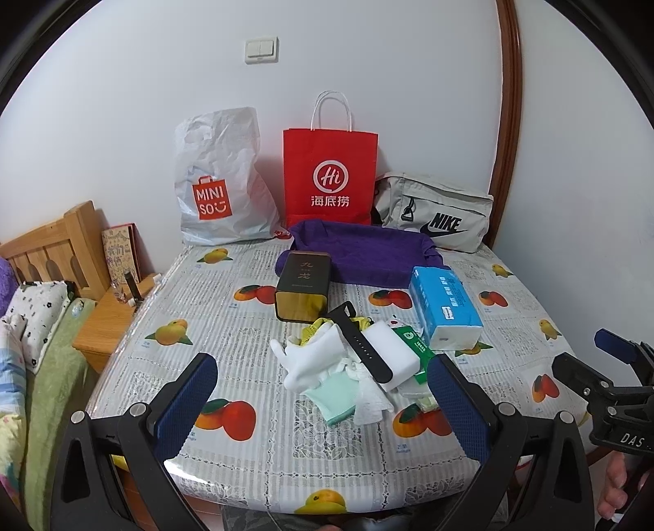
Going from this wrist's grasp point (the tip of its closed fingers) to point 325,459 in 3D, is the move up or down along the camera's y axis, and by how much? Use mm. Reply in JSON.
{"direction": "down", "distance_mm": 157}

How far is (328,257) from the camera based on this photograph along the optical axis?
444 millimetres

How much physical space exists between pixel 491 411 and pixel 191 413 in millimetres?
107

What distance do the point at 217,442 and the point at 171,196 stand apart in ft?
2.390

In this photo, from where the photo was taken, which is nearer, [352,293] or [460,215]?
[352,293]

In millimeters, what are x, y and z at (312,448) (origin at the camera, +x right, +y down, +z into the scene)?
(-12, 183, 235)

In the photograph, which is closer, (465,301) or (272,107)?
(465,301)

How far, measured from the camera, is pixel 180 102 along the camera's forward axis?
495 millimetres

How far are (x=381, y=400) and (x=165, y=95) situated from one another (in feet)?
2.935

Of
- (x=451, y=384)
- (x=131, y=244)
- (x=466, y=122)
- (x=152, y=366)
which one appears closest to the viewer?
(x=451, y=384)

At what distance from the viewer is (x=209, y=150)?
43.2cm

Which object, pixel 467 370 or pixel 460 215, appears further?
pixel 460 215

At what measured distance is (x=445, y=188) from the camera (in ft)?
1.915

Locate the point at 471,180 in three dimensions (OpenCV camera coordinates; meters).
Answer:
(0.519, -0.361, 0.715)

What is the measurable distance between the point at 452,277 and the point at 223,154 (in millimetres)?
520

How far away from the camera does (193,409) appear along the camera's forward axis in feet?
0.256

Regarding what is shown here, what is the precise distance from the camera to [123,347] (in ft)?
1.021

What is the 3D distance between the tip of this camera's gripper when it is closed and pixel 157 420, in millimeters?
90

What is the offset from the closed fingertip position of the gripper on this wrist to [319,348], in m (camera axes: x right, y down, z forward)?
(-0.004, 0.042, 0.162)

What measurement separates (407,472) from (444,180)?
2.277 feet

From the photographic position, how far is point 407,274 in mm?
467

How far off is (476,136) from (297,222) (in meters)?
0.673

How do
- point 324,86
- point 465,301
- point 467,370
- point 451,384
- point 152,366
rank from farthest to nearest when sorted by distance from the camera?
point 324,86 → point 465,301 → point 467,370 → point 152,366 → point 451,384

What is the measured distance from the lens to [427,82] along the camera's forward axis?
1.704ft

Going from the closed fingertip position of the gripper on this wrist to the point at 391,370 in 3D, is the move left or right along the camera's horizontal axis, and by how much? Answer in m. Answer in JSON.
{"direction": "right", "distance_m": 0.076}

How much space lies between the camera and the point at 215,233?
0.561m

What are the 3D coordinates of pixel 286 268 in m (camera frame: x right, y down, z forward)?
(-0.061, -0.025, 0.412)
